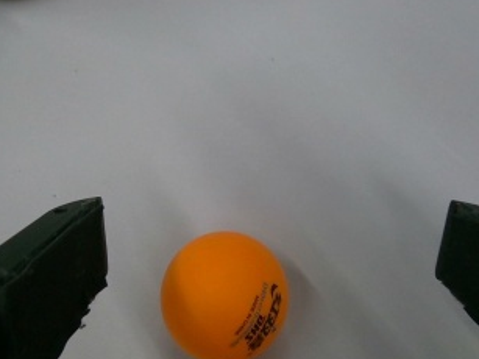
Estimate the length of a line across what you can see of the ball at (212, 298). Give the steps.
Actual span ≈ 3.7 cm
Opposite edges: (161, 298), (287, 298)
Span in pixels = 287 - 161 = 126 px
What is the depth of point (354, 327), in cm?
11.9
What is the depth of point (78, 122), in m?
0.162
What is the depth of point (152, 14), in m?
0.196
